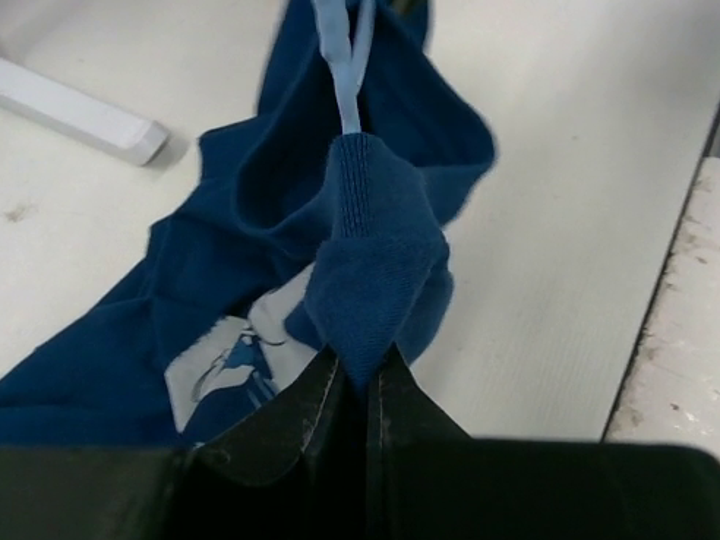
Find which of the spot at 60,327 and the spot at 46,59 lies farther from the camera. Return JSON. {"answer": "spot at 46,59"}
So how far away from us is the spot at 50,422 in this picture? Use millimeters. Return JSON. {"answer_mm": 336}
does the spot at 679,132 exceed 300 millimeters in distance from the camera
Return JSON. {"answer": true}
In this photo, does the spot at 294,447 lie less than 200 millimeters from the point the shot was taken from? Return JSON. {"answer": true}
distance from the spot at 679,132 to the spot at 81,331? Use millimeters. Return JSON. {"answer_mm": 455}
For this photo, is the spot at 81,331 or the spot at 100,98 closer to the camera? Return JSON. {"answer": "spot at 81,331"}
